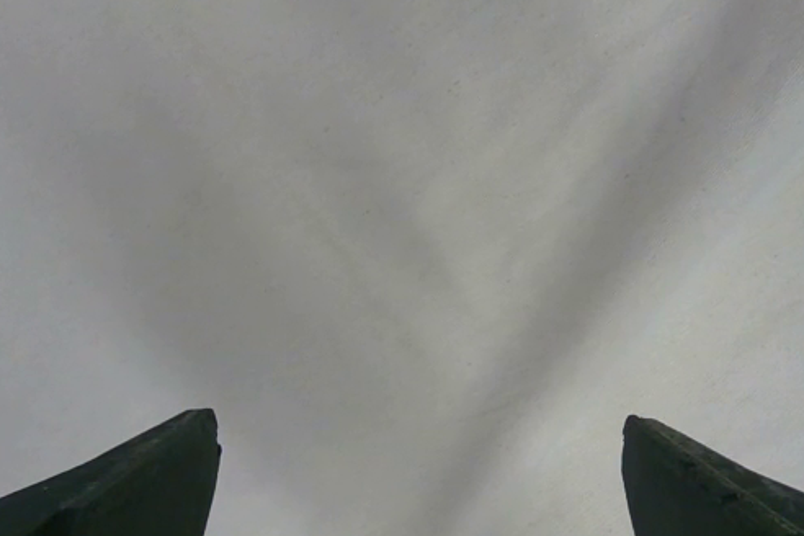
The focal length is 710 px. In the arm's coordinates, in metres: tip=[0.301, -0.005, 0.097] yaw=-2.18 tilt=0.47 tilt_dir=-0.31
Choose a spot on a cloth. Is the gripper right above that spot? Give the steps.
Cloth: pixel (432, 203)
Where the gripper would land: (459, 294)
Gap right in the picture ≈ -0.009 m
Gap up in the picture ≈ 0.028 m
Picture right, in the arm's axes = (cos(yaw), sin(yaw)) = (cos(-2.18), sin(-2.18)) = (-0.572, -0.820)
Picture up, in the arm's axes = (-sin(yaw), cos(yaw)) = (0.820, -0.572)
Move = gap right × picture right + gap up × picture up = -0.009 × (-0.572, -0.820) + 0.028 × (0.820, -0.572) = (0.028, -0.009) m
Target = tip + move = (0.301, -0.005) + (0.028, -0.009) = (0.329, -0.014) m
Distance to move = √(0.028² + (-0.009)²) = 0.029 m
Lined up (within 0.02 m)? 0.029 ≥ 0.02, so no
